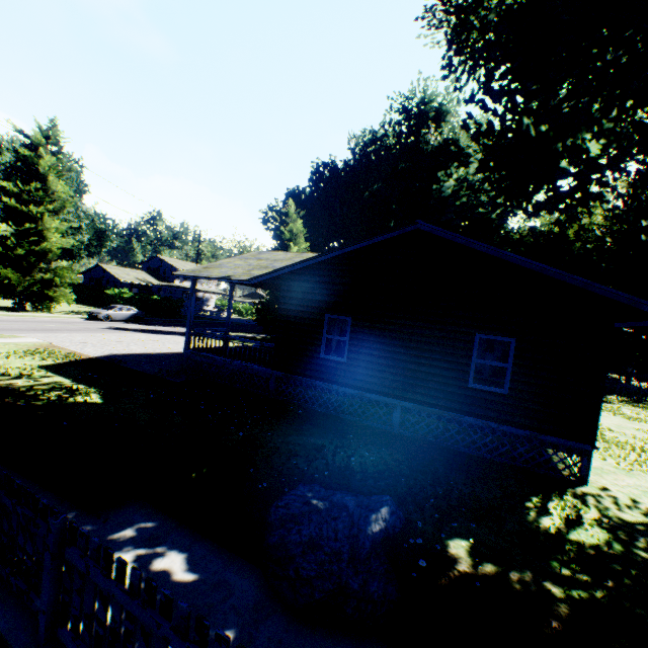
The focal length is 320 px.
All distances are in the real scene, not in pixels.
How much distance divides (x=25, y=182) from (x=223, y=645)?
41.9 m

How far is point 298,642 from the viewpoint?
4543 millimetres

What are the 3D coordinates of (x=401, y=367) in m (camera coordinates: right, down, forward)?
(2.52, 1.40, 10.55)

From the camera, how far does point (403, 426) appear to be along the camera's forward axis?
1056 centimetres

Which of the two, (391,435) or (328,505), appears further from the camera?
(391,435)

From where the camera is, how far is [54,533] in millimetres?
3131

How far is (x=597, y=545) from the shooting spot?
19.5 ft

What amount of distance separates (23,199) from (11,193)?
0.87 metres

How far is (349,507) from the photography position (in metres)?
5.83

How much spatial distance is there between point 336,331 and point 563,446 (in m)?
10.9

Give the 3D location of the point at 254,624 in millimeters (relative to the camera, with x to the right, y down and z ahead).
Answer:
(-1011, 4376, 4723)

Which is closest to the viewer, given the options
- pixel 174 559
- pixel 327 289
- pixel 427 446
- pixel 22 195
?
pixel 174 559

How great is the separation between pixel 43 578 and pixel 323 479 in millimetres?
4876

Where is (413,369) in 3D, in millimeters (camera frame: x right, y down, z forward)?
(2869, 1443, 10375)

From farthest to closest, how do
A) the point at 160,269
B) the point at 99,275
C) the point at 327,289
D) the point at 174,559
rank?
1. the point at 160,269
2. the point at 99,275
3. the point at 327,289
4. the point at 174,559

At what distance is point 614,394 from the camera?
23656 mm

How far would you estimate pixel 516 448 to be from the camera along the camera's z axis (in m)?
10.6

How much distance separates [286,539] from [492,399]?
6909 mm

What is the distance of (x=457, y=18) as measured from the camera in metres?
13.6

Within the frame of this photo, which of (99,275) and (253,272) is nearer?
(253,272)

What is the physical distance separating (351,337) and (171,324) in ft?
102

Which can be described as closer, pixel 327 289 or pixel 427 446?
pixel 427 446

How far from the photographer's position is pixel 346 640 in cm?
466
